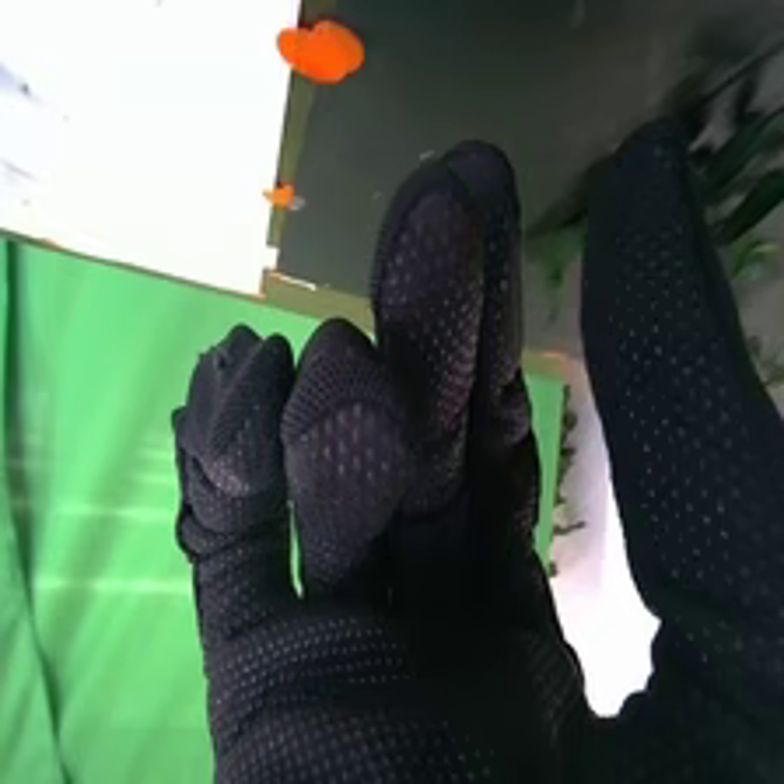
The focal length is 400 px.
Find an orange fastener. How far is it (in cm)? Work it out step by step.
Location: (323, 50)
Edges: (281, 52), (362, 52)
Size in the image = 362 − 281 = 81 px
Physical size ≈ 2.1 cm
Depth = focal length × physical size / size in the image = 400 × 2.1 / 81 = 10.4 cm
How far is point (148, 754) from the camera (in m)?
1.07
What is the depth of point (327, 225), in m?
0.19
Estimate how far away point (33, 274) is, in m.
0.97
